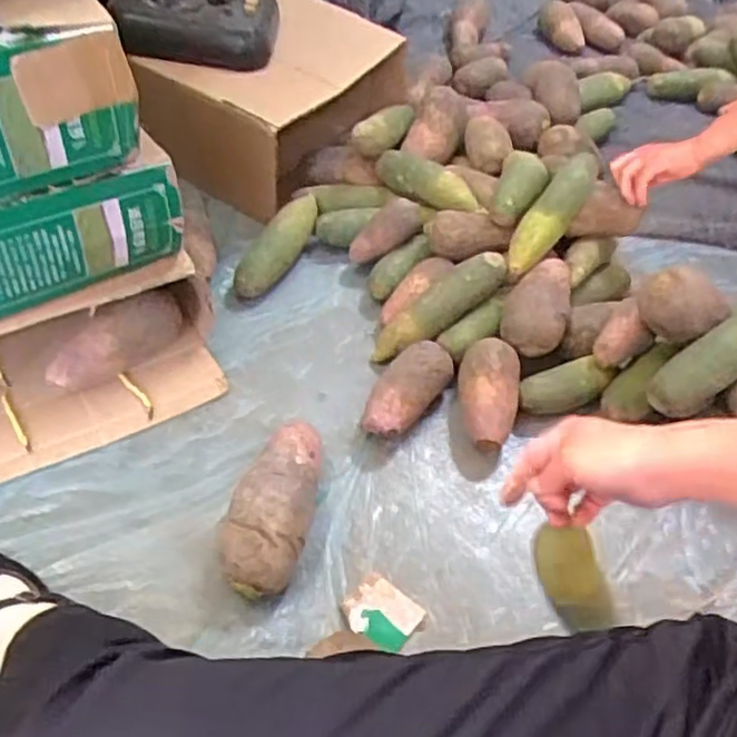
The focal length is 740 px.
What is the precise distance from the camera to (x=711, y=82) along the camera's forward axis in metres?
1.51

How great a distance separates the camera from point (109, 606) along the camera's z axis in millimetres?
719

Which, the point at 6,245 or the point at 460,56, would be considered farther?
the point at 460,56

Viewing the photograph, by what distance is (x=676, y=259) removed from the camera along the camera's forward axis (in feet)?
3.90

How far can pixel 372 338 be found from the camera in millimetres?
1015

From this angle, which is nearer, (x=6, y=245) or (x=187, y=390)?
(x=6, y=245)

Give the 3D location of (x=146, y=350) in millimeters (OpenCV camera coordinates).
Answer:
(-274, -23, 916)

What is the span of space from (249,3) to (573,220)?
591mm

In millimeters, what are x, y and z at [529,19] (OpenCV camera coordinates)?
(404, -876, 1865)

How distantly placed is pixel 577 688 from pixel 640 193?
82.2 centimetres

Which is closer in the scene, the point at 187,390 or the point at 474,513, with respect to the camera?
the point at 474,513

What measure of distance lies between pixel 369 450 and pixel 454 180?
1.454 feet

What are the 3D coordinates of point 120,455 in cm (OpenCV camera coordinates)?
(-28.2, 10.0, 84.7)

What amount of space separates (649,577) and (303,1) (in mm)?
1026

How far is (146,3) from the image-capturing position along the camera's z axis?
1.10 meters

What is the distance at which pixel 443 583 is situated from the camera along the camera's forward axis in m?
0.77

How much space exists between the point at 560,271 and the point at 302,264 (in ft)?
1.19

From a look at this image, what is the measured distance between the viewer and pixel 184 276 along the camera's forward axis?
2.939 ft

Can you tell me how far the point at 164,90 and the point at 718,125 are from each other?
76.5 cm

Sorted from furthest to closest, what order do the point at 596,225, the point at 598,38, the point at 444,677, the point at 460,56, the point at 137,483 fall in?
the point at 598,38, the point at 460,56, the point at 596,225, the point at 137,483, the point at 444,677

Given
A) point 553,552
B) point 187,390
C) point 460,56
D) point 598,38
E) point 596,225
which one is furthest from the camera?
point 598,38

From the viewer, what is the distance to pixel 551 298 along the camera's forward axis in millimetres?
930

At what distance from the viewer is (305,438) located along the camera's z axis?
0.81 m
